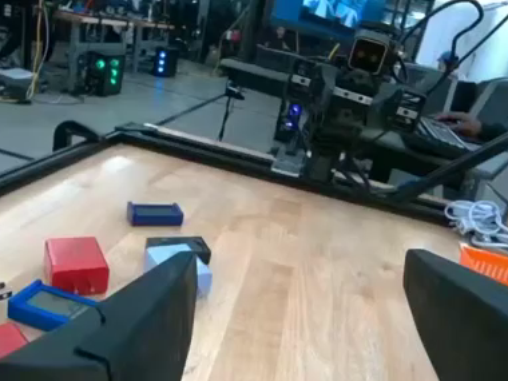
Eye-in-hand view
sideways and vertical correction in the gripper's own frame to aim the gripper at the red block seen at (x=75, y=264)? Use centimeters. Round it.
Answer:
left: 17 cm / down: 13 cm
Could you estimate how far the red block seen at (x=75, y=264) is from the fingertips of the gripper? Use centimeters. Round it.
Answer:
roughly 31 cm
